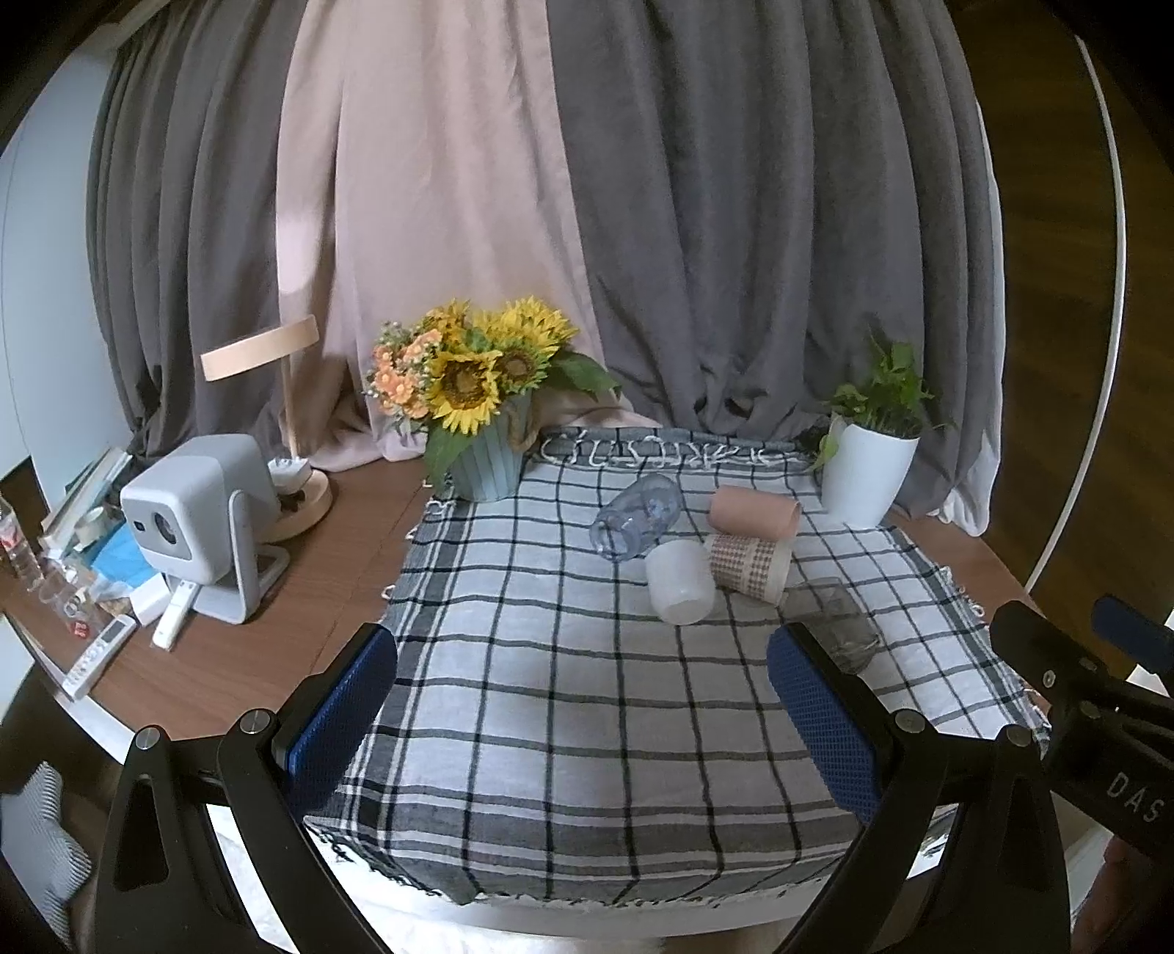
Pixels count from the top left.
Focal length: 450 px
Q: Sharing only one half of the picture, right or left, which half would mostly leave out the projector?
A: right
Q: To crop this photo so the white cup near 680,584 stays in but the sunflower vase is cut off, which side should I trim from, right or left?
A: left
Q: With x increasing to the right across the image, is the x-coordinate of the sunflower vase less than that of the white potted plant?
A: yes
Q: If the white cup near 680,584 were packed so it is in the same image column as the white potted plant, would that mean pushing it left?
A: no
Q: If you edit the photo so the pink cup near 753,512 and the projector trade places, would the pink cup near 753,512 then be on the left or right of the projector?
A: left
